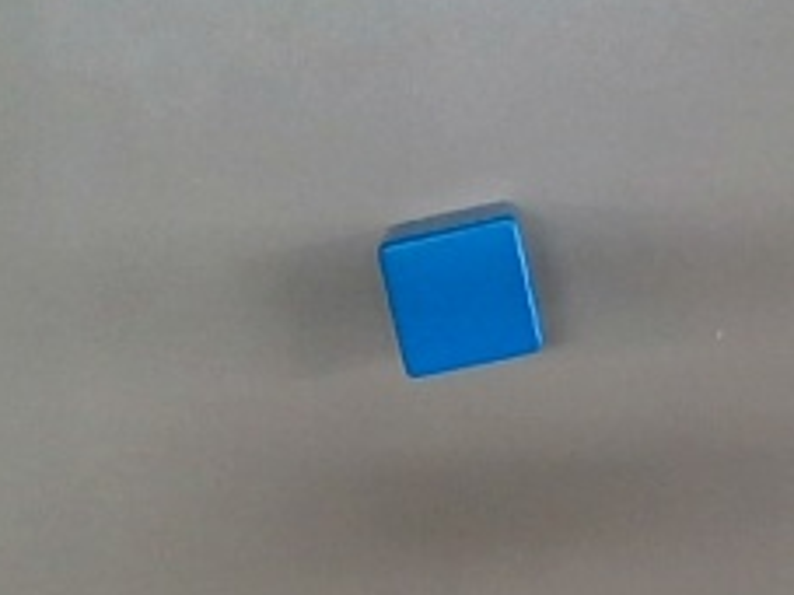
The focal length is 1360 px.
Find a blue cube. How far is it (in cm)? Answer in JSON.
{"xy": [463, 288], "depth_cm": 47.3}
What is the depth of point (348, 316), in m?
0.52
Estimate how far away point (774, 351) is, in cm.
52.8
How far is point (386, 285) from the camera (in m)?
0.47
